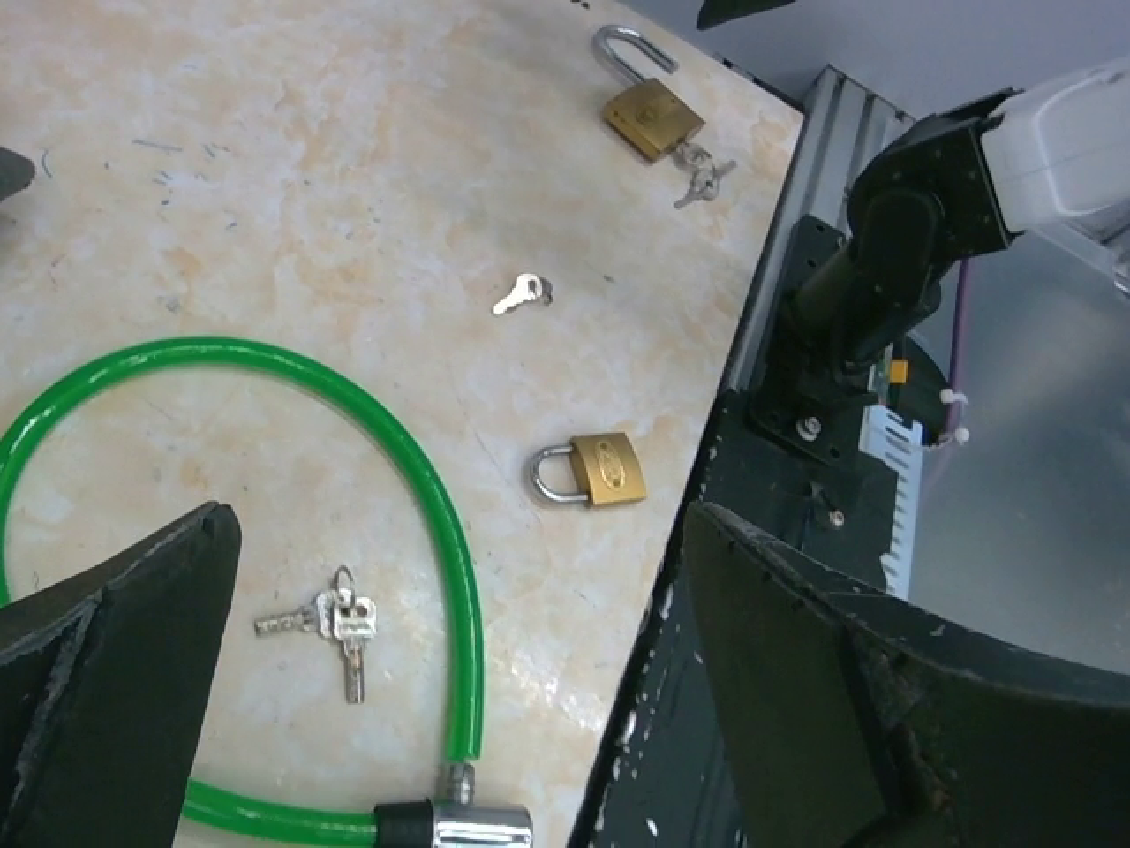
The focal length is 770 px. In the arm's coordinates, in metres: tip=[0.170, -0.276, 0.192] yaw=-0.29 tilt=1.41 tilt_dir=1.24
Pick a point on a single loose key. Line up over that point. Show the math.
Single loose key: at (521, 294)
Where the gripper would land: (344, 701)
Gap right in the image ≈ 0.079 m
Gap up in the image ≈ 0.221 m
Image right, in the arm's axes = (cos(yaw), sin(yaw)) = (cos(-0.29), sin(-0.29)) = (0.958, -0.286)
Image up, in the arm's axes = (-sin(yaw), cos(yaw)) = (0.286, 0.958)
Move = gap right × image right + gap up × image up = 0.079 × (0.958, -0.286) + 0.221 × (0.286, 0.958) = (0.139, 0.189) m
Target = tip + move = (0.170, -0.276) + (0.139, 0.189) = (0.309, -0.087) m
Length of the move = √(0.139² + 0.189²) = 0.235 m
Lined up already (within 0.02 m)? 0.235 ≥ 0.02, so no
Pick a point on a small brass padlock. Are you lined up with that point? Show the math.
Small brass padlock: at (592, 470)
Where the gripper would land: (344, 701)
Gap right in the image ≈ 0.110 m
Gap up in the image ≈ 0.113 m
Image right, in the arm's axes = (cos(yaw), sin(yaw)) = (cos(-0.29), sin(-0.29)) = (0.958, -0.286)
Image up, in the arm's axes = (-sin(yaw), cos(yaw)) = (0.286, 0.958)
Move = gap right × image right + gap up × image up = 0.110 × (0.958, -0.286) + 0.113 × (0.286, 0.958) = (0.138, 0.077) m
Target = tip + move = (0.170, -0.276) + (0.138, 0.077) = (0.308, -0.199) m
Length of the move = √(0.138² + 0.077²) = 0.158 m
Lined up (within 0.02 m)? 0.158 ≥ 0.02, so no
